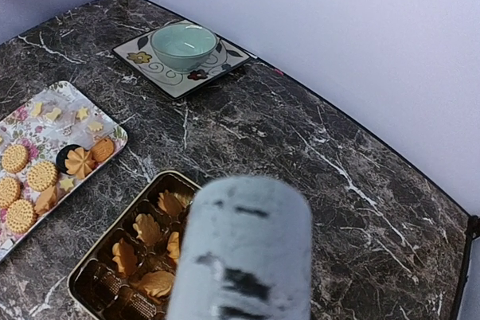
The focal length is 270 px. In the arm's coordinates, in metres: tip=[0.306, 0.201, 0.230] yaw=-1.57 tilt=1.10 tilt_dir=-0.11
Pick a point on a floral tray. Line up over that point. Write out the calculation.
Floral tray: pixel (41, 137)
Spot straight below the gripper: (198, 318)
Offset right in the picture ≈ -0.272 m
Offset up in the picture ≈ 0.217 m
Picture right, in the arm's axes = (cos(yaw), sin(yaw)) = (cos(-1.57), sin(-1.57)) = (0.001, -1.000)
Picture up, in the arm's axes = (-sin(yaw), cos(yaw)) = (1.000, 0.001)
Move = offset right × picture right + offset up × picture up = -0.272 × (0.001, -1.000) + 0.217 × (1.000, 0.001) = (0.217, 0.272) m
New position = tip + move = (0.306, 0.201) + (0.217, 0.272) = (0.523, 0.473) m
Length of the move = √(0.217² + 0.272²) = 0.348 m
Lined up to begin with (within 0.02 m)? 0.348 ≥ 0.02, so no
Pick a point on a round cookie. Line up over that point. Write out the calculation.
Round cookie: pixel (43, 175)
Spot straight below the gripper: (198, 318)
Offset right in the picture ≈ -0.230 m
Offset up in the picture ≈ 0.146 m
Picture right, in the arm's axes = (cos(yaw), sin(yaw)) = (cos(-1.57), sin(-1.57)) = (0.001, -1.000)
Picture up, in the arm's axes = (-sin(yaw), cos(yaw)) = (1.000, 0.001)
Move = offset right × picture right + offset up × picture up = -0.230 × (0.001, -1.000) + 0.146 × (1.000, 0.001) = (0.146, 0.230) m
New position = tip + move = (0.306, 0.201) + (0.146, 0.230) = (0.452, 0.431) m
Length of the move = √(0.146² + 0.230²) = 0.272 m
Lined up to begin with (within 0.02 m)? 0.272 ≥ 0.02, so no
